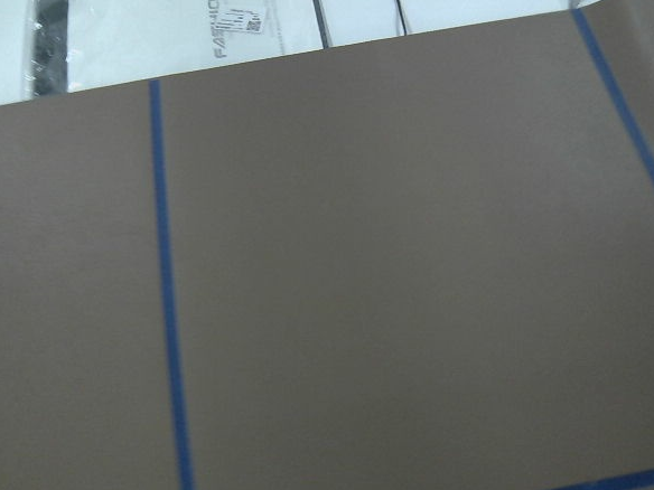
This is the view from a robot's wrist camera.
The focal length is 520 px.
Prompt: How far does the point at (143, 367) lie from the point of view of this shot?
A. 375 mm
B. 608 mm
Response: A. 375 mm

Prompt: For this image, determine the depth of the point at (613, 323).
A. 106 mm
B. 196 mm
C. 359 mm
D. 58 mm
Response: C. 359 mm

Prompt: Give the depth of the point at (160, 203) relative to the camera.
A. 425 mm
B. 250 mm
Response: A. 425 mm

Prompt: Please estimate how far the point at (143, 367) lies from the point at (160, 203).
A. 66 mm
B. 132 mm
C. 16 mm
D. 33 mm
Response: B. 132 mm

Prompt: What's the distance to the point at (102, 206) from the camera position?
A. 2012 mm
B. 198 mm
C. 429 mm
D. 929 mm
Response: C. 429 mm

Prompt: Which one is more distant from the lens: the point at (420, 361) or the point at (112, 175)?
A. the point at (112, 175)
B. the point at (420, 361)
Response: A. the point at (112, 175)

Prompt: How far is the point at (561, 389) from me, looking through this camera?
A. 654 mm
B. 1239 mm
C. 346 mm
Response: C. 346 mm

